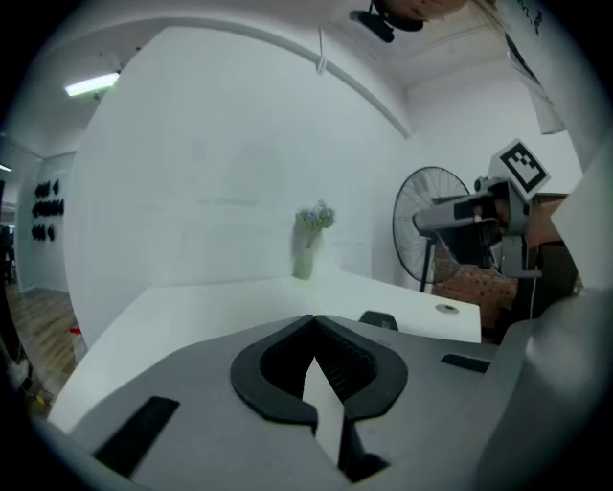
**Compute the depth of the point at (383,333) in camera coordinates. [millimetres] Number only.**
69

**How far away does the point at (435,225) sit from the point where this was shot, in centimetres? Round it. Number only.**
15

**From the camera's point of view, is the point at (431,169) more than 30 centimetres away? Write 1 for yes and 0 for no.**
1

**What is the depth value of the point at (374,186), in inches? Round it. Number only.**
35

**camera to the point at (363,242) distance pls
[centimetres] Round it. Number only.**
84

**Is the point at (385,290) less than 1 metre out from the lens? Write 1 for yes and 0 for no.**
1

